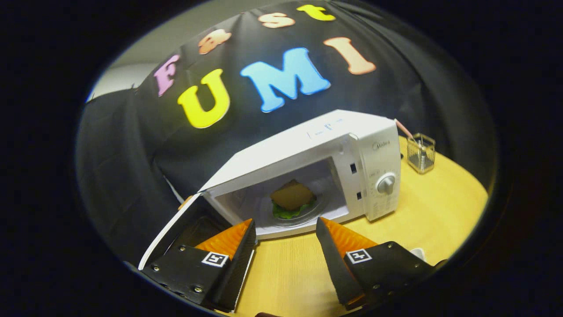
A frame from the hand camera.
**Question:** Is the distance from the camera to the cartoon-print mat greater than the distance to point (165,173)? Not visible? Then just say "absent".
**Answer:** absent

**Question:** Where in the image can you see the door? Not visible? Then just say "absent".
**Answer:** (176,228)

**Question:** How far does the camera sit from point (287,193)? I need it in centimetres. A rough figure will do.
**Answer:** 39 cm.

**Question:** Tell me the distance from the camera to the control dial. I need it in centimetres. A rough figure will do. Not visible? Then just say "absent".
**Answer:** 21 cm.

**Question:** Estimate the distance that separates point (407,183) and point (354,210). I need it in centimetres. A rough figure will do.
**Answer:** 23 cm.

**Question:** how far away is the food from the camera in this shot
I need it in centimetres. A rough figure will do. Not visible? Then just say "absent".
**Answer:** 40 cm.

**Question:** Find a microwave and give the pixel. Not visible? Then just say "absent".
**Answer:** (307,149)

